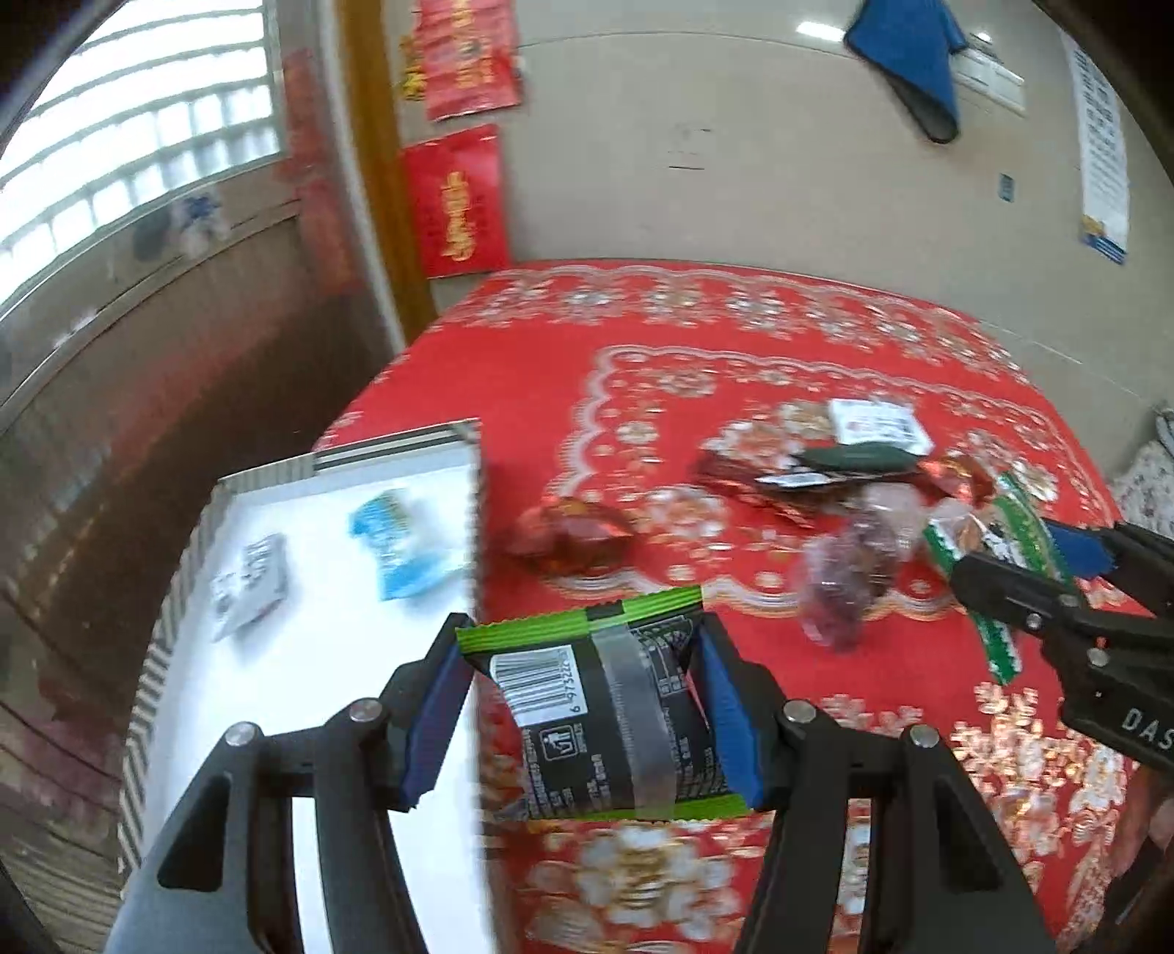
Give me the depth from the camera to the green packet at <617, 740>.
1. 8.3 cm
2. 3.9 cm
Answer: 1
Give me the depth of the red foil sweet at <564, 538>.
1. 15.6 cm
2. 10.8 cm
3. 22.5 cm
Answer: 3
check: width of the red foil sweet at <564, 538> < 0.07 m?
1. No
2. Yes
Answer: 2
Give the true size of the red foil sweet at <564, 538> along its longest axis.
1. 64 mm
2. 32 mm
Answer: 1
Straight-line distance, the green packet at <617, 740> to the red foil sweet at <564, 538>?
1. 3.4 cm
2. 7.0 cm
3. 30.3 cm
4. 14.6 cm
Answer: 4
